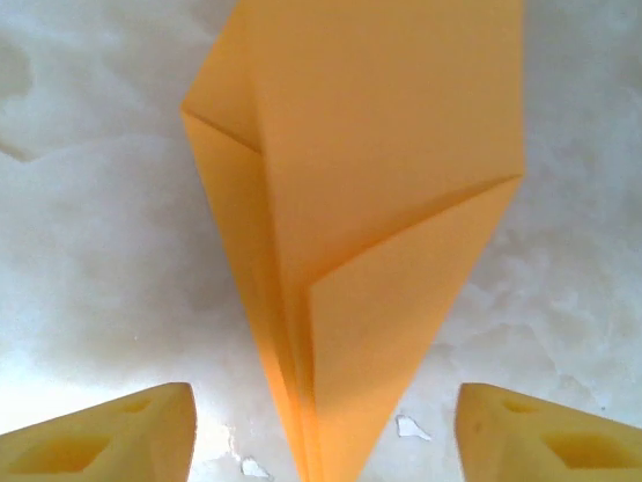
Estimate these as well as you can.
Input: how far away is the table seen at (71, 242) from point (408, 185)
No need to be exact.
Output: 4 in
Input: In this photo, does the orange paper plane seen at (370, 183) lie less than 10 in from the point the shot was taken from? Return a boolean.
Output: true
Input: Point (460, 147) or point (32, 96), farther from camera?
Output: point (460, 147)
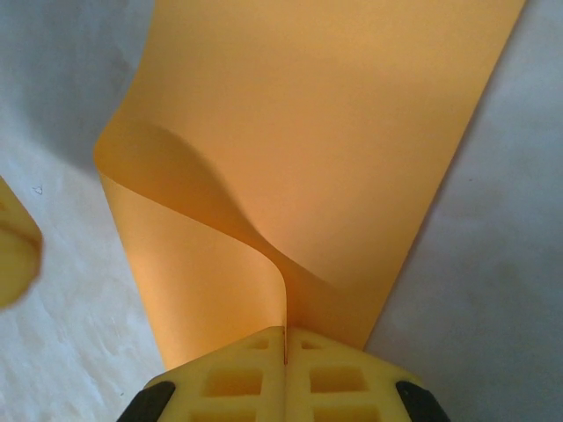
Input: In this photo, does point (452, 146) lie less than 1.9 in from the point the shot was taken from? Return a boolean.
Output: false
